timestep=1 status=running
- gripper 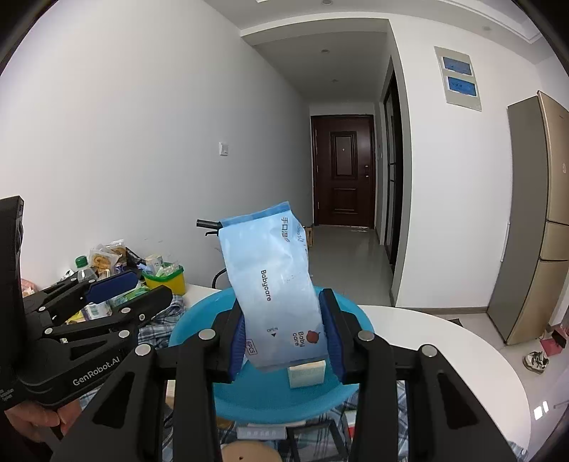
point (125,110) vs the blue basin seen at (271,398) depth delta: 33.8 cm
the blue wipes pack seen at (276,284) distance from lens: 9.6 cm
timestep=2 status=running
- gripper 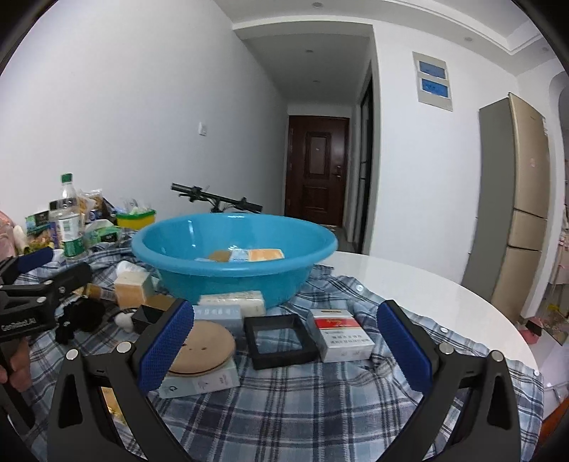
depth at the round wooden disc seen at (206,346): 16.7 cm
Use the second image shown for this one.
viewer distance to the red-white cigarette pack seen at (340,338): 20.8 cm
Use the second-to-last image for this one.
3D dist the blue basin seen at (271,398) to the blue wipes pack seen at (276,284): 31.5 cm
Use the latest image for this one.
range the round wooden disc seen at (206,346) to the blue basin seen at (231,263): 8.8 cm
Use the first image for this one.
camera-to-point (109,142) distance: 60.3 cm
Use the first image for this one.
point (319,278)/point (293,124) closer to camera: Point (319,278)
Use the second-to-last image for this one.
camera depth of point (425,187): 123.7 cm
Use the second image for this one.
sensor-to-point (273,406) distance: 15.2 cm
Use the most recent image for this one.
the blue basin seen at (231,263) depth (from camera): 21.8 cm
